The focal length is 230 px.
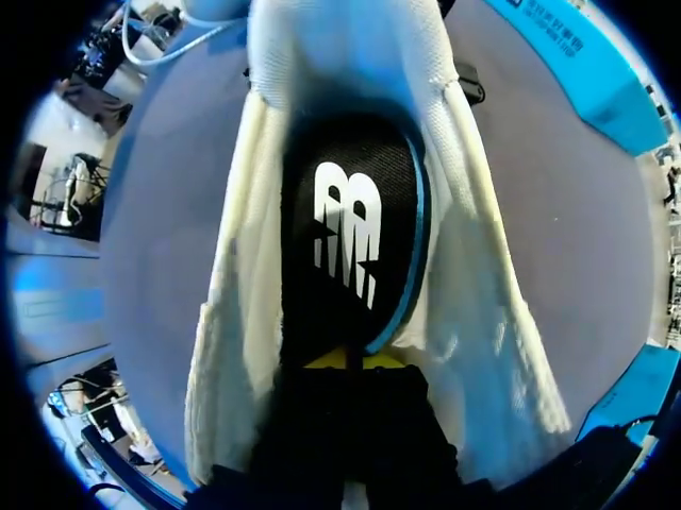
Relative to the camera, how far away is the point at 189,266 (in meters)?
0.137

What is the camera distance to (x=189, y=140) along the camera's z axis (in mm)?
140

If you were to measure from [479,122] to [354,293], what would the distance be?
6.39 inches

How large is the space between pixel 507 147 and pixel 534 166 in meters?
0.032

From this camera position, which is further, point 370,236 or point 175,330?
point 175,330

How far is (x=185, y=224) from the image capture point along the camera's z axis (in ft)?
0.453

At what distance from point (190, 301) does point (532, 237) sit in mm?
265

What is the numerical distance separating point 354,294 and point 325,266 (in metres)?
0.019

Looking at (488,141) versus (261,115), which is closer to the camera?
(261,115)

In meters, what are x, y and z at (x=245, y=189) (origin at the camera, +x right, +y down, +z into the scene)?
(-0.029, -0.019, 0.052)

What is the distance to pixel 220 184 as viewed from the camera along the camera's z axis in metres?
0.138

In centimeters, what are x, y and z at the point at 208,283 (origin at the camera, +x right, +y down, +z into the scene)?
(-10.7, 1.6, 13.6)

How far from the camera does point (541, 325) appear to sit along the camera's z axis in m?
0.128

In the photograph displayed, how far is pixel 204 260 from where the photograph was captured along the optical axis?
13.7cm

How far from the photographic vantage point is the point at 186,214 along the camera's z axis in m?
0.138

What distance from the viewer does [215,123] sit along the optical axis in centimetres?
13.9

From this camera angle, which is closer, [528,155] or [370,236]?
[370,236]

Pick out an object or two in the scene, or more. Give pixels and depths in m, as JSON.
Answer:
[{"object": "black insole", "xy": [356, 235], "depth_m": 0.097}]
